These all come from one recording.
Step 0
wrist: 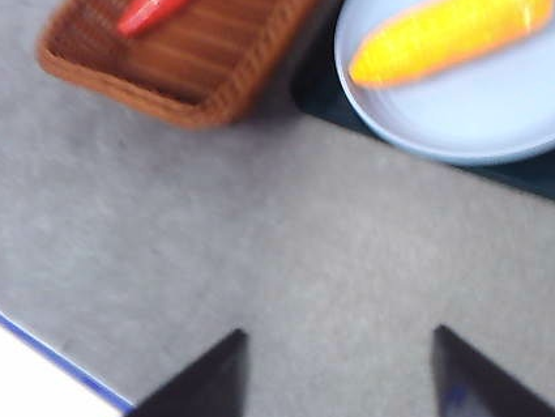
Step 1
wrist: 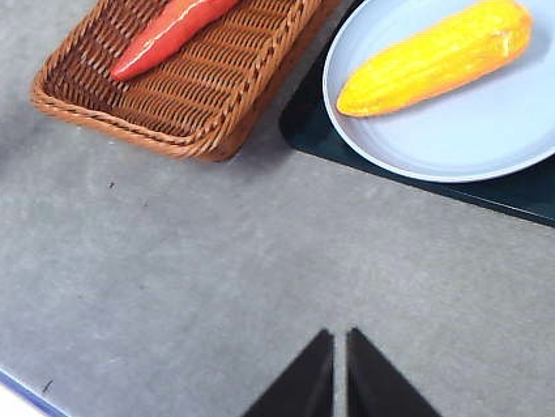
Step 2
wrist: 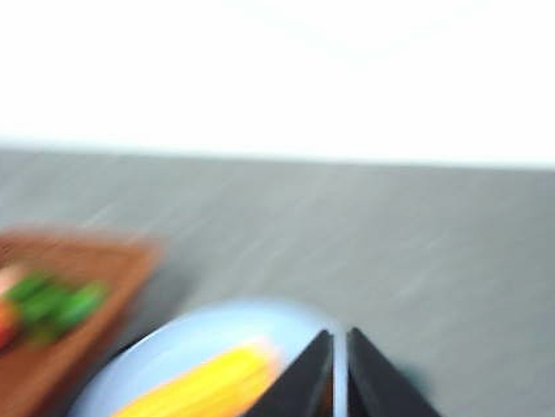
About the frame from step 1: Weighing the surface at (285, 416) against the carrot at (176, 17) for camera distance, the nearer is the surface at (285, 416).
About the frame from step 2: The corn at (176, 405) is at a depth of 42 centimetres.
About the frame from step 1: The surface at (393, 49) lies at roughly 39 centimetres from the camera.
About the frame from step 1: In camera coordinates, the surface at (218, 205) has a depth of 43 centimetres.
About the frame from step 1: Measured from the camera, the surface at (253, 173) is 43 centimetres away.
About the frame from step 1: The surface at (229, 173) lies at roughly 44 centimetres from the camera.
